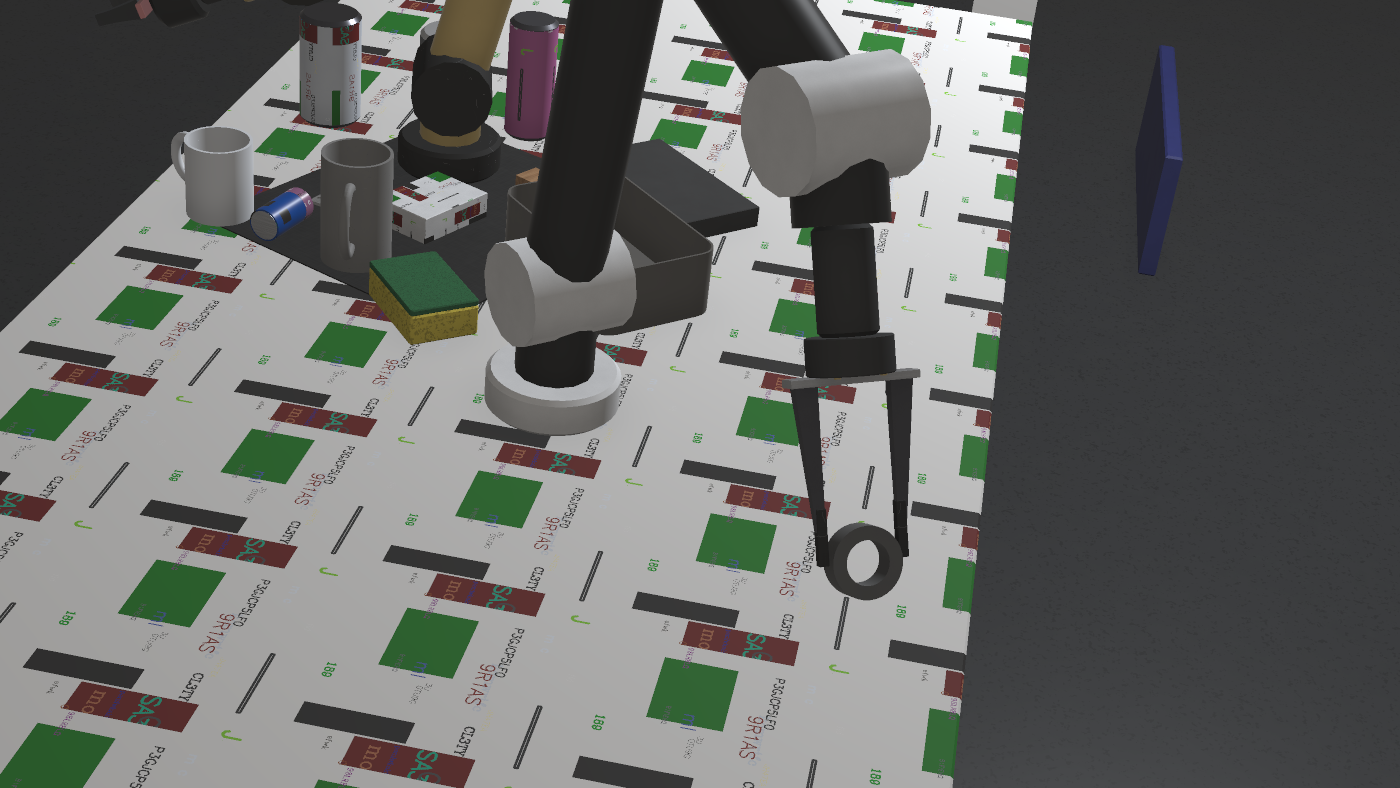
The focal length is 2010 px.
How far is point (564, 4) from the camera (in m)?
2.597
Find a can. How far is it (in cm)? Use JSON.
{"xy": [330, 64], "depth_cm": 215.3}
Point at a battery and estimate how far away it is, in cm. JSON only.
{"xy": [281, 214], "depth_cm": 194.2}
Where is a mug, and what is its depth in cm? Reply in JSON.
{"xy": [356, 203], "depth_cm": 187.5}
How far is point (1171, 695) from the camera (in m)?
2.805
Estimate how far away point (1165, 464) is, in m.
3.337
